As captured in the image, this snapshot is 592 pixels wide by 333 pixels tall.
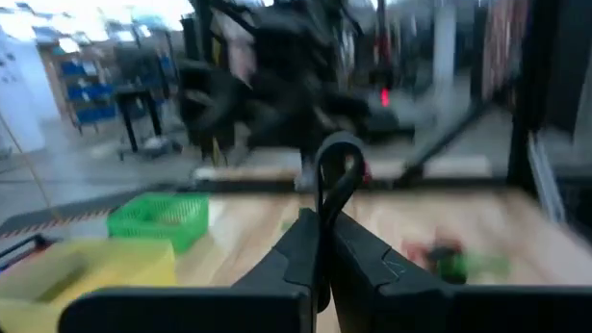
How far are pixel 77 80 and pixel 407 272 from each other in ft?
19.754

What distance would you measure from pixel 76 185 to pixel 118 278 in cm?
379.6

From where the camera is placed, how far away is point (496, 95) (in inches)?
21.62

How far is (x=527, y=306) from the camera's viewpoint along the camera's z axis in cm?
3.5

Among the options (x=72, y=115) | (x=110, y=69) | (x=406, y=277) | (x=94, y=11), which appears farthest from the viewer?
(x=72, y=115)

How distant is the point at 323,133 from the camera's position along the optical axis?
0.924ft

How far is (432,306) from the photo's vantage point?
0.126 feet

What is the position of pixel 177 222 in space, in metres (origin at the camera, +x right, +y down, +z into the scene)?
(-0.227, 0.108, 0.595)

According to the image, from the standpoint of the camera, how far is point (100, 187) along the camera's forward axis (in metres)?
3.402

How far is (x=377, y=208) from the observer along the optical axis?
1.932 ft

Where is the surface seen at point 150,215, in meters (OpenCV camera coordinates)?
(-0.284, 0.095, 0.605)

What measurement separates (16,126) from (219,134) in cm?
607.0

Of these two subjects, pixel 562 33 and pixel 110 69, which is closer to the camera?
pixel 562 33

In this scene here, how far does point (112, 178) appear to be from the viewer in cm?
366.1

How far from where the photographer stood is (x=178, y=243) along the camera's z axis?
498 mm

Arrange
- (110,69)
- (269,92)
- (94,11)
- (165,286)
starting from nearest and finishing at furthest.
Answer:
1. (269,92)
2. (165,286)
3. (94,11)
4. (110,69)

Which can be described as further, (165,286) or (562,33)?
(562,33)

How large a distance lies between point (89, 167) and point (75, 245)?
443.7 cm

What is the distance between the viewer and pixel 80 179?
3.728 meters

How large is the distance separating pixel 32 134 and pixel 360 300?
6.312m

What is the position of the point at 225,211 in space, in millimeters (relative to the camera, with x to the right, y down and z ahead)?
(-144, 92, 638)

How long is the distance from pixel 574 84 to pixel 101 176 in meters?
4.289

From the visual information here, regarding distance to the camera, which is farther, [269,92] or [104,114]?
[104,114]
